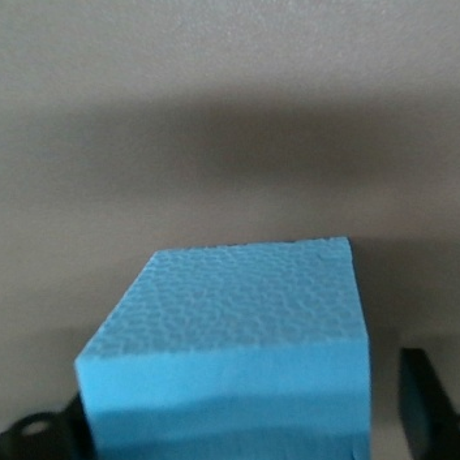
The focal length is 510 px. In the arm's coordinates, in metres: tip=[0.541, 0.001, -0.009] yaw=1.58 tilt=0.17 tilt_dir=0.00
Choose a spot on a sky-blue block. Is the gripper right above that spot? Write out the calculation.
Sky-blue block: at (226, 369)
Where the gripper would land: (272, 358)
Error right in the picture ≈ -0.005 m
Error up in the picture ≈ 0.039 m, after correcting for the viewing angle (in raw pixels, the point is below the landing spot)
Picture right, in the arm's axes = (cos(yaw), sin(yaw)) = (cos(1.58), sin(1.58)) = (-0.009, 1.000)
Picture up, in the arm's axes = (-sin(yaw), cos(yaw)) = (-1.000, -0.009)
Move = error right * picture right + error up * picture up = -0.005 * (-0.009, 1.000) + 0.039 * (-1.000, -0.009) = (-0.039, -0.005) m
New position = tip + move = (0.541, 0.001) + (-0.039, -0.005) = (0.502, -0.004) m
Length of the move = sqrt((-0.039)^2 + (-0.005)^2) = 0.039 m
Lined up (within 0.02 m)? 0.039 >= 0.02, so no
